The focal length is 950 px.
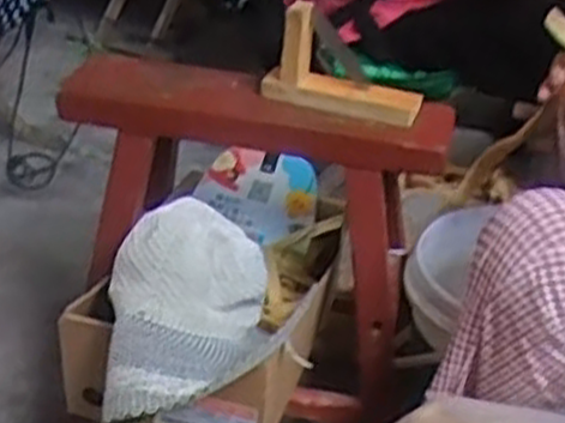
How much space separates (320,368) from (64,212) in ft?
2.20

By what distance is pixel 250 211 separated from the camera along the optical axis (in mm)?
1164

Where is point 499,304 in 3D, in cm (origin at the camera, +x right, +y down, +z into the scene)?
(17.7, 7.6, 77.0)

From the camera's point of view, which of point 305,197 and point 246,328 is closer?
point 246,328

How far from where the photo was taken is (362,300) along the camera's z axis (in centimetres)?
100.7

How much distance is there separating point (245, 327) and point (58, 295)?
1.771ft

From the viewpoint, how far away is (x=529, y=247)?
2.476 ft

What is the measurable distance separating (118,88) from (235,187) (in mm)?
247

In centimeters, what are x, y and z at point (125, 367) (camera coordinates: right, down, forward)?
(-13.1, 13.1, 80.1)

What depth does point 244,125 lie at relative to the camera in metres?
0.95

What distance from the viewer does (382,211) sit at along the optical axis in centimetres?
96.2

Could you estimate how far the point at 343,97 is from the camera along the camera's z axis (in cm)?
96.4

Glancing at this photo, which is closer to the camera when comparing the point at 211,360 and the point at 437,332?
the point at 211,360

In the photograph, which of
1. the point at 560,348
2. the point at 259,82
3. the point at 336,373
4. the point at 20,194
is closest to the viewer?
the point at 560,348

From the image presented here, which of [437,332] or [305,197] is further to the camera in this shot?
[305,197]

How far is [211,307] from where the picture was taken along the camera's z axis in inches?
34.68

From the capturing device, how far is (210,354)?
0.84 meters

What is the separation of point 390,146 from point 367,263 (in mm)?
124

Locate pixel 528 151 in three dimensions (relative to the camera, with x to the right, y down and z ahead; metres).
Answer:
(0.472, -0.115, 1.813)

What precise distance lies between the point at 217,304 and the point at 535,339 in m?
0.29

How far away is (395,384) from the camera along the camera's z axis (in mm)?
1016

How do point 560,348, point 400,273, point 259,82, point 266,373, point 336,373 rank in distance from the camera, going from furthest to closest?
point 336,373 → point 400,273 → point 259,82 → point 266,373 → point 560,348

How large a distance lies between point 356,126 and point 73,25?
1.42m
